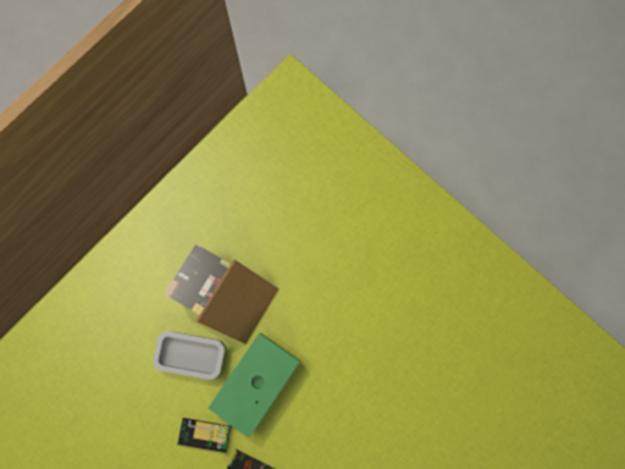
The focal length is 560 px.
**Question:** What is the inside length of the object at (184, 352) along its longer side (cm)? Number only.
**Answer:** 9

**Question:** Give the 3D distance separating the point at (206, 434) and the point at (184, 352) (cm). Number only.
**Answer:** 13

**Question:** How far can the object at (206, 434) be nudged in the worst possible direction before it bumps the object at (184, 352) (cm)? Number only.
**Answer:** 6

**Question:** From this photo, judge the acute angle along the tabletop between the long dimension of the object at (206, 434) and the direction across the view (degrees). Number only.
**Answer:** 10

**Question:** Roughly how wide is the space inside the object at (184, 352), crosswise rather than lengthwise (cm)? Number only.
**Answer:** 4

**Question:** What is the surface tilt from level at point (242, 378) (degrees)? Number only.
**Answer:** 0

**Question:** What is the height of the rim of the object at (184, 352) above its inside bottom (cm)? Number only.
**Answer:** 2

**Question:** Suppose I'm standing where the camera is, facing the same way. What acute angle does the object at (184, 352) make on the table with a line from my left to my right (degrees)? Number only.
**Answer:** 10

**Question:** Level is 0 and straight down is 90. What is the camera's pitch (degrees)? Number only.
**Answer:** 81

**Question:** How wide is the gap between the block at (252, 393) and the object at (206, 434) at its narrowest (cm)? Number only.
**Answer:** 1

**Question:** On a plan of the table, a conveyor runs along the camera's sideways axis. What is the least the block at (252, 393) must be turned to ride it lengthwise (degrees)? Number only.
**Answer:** 56

